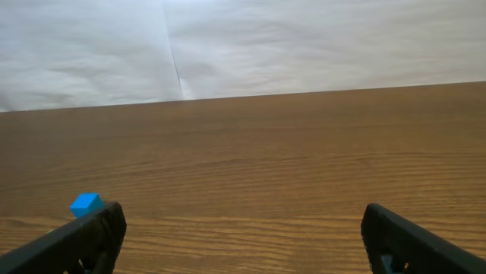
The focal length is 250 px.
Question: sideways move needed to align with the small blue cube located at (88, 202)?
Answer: Approximately 211 mm left.

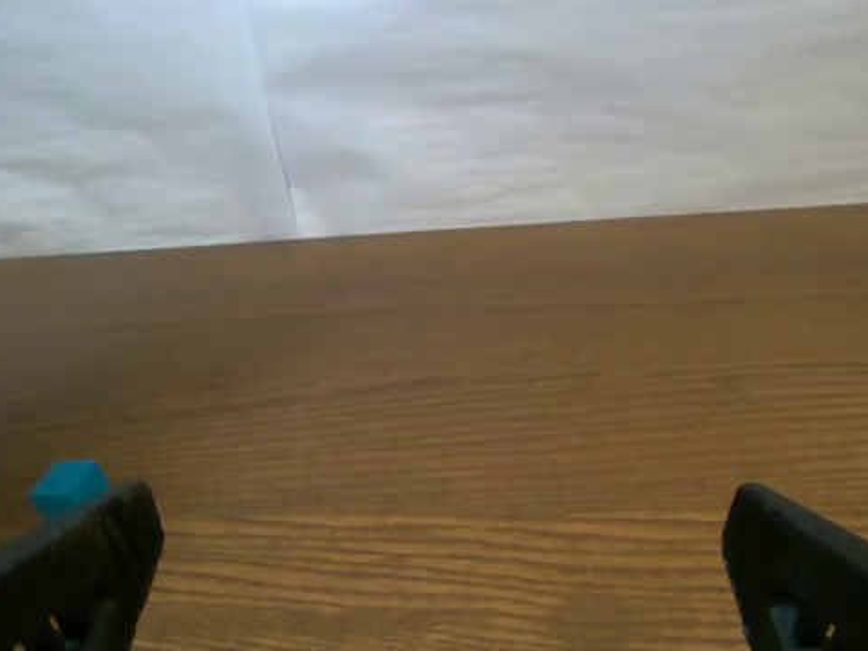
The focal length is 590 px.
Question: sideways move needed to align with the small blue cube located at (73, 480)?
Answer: Approximately 211 mm left.

